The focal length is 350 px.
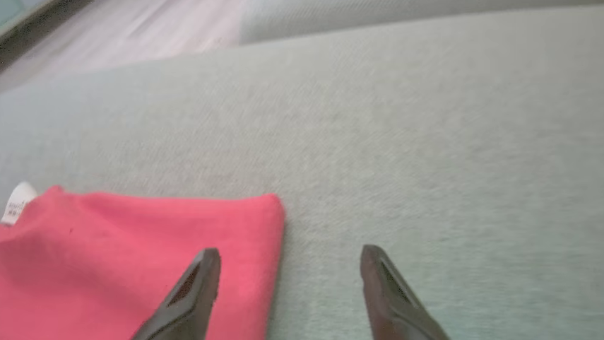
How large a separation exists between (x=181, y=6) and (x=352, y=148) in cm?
201.0

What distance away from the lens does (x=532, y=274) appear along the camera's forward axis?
152 mm

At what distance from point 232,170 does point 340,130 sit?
79 mm

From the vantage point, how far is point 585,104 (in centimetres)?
22.3

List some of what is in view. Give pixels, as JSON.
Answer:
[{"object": "label", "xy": [17, 203]}]

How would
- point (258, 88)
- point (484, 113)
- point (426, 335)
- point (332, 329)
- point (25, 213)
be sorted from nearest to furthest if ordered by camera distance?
point (426, 335)
point (332, 329)
point (25, 213)
point (484, 113)
point (258, 88)

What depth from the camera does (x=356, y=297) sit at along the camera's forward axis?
158 millimetres

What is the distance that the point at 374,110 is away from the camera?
0.255m

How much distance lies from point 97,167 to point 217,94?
0.120m

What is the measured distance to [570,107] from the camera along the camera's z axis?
22.4 cm

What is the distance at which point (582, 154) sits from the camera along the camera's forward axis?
195 millimetres

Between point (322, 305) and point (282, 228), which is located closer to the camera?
point (322, 305)

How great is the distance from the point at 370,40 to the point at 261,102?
0.418ft

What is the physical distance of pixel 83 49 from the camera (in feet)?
5.945

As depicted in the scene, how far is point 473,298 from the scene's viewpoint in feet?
0.488

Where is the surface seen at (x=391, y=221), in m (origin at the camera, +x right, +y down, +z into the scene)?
(0.047, 0.027, 0.184)

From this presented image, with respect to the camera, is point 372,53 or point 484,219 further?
point 372,53

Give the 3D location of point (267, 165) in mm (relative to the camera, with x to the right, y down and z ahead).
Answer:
(-23, -3, 234)
